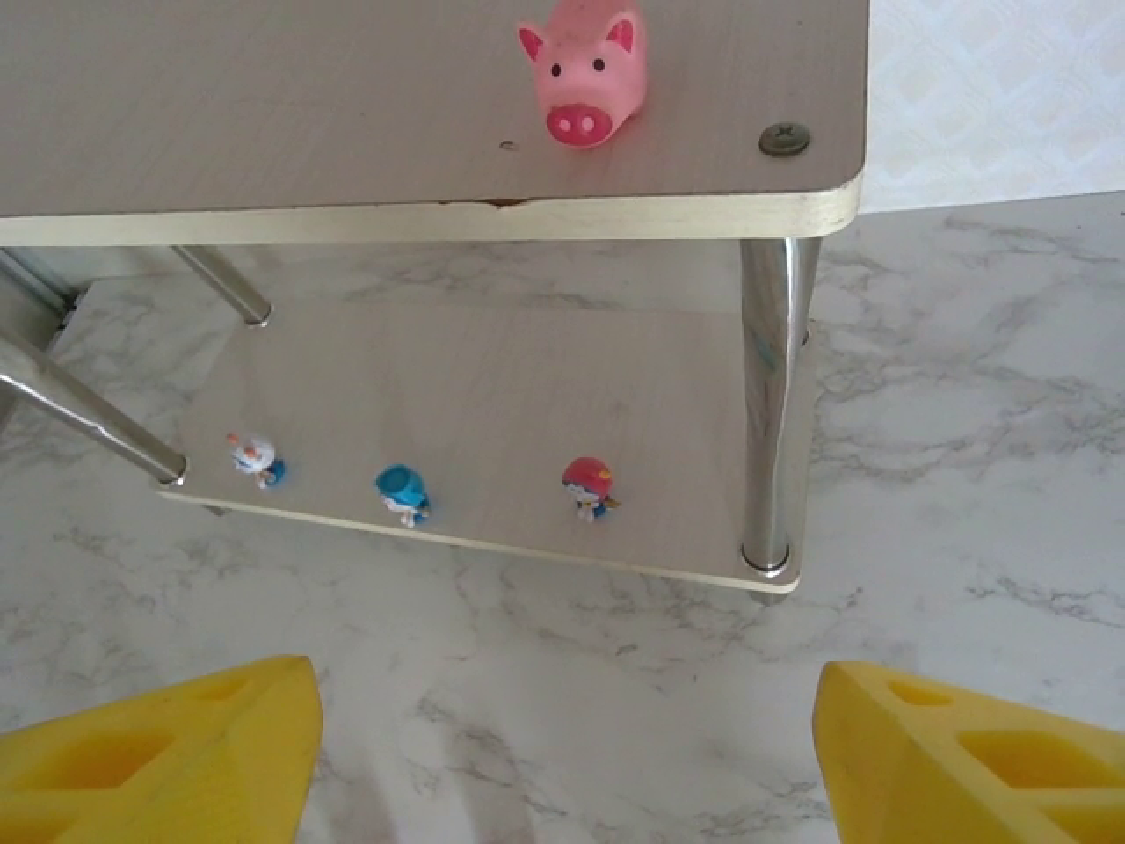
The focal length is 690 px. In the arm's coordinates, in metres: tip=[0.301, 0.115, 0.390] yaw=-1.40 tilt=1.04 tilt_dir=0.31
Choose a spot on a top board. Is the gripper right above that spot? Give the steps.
Top board: pixel (185, 122)
Where the gripper would land: below the image
Gap right in the image: about -0.153 m
Gap up in the image: about 0.217 m
Image right, in the arm's axes = (cos(yaw), sin(yaw)) = (cos(-1.40), sin(-1.40)) = (0.170, -0.985)
Image up, in the arm's axes = (-sin(yaw), cos(yaw)) = (0.985, 0.170)
Move = gap right * image right + gap up * image up = -0.153 * (0.170, -0.985) + 0.217 * (0.985, 0.170) = (0.188, 0.188) m
Target = tip + move = (0.301, 0.115) + (0.188, 0.188) = (0.489, 0.303) m
Length of the move = sqrt(0.188^2 + 0.188^2) = 0.266 m
Lined up (within 0.02 m)? 0.266 >= 0.02, so no
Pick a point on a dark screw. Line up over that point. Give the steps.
Dark screw: pixel (786, 139)
Where the gripper would land: below the image
Gap right in the image: about 0.052 m
Gap up in the image: about 0.134 m
Image right, in the arm's axes = (cos(yaw), sin(yaw)) = (cos(-1.40), sin(-1.40)) = (0.170, -0.985)
Image up, in the arm's axes = (-sin(yaw), cos(yaw)) = (0.985, 0.170)
Move = gap right * image right + gap up * image up = 0.052 * (0.170, -0.985) + 0.134 * (0.985, 0.170) = (0.141, -0.028) m
Target = tip + move = (0.301, 0.115) + (0.141, -0.028) = (0.442, 0.087) m
Length of the move = sqrt(0.141^2 + (-0.028)^2) = 0.144 m
Lined up before the move (within 0.02 m)? 0.144 >= 0.02, so no
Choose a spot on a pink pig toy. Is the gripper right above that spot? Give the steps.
Pink pig toy: pixel (587, 57)
Where the gripper would land: below the image
Gap right in the image: about 0.005 m
Gap up in the image: about 0.153 m
Image right, in the arm's axes = (cos(yaw), sin(yaw)) = (cos(-1.40), sin(-1.40)) = (0.170, -0.985)
Image up, in the arm's axes = (-sin(yaw), cos(yaw)) = (0.985, 0.170)
Move = gap right * image right + gap up * image up = 0.005 * (0.170, -0.985) + 0.153 * (0.985, 0.170) = (0.152, 0.021) m
Target = tip + move = (0.301, 0.115) + (0.152, 0.021) = (0.453, 0.136) m
Length of the move = sqrt(0.152^2 + 0.021^2) = 0.153 m
Lined up (within 0.02 m)? 0.153 >= 0.02, so no
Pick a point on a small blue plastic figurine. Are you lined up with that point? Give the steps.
Small blue plastic figurine: pixel (399, 484)
Where the gripper would land: below the image
Gap right in the image: about -0.170 m
Gap up in the image: about 0.195 m
Image right, in the arm's axes = (cos(yaw), sin(yaw)) = (cos(-1.40), sin(-1.40)) = (0.170, -0.985)
Image up, in the arm's axes = (-sin(yaw), cos(yaw)) = (0.985, 0.170)
Move = gap right * image right + gap up * image up = -0.170 * (0.170, -0.985) + 0.195 * (0.985, 0.170) = (0.163, 0.201) m
Target = tip + move = (0.301, 0.115) + (0.163, 0.201) = (0.464, 0.316) m
Length of the move = sqrt(0.163^2 + 0.201^2) = 0.259 m
Lined up (within 0.02 m)? 0.259 >= 0.02, so no
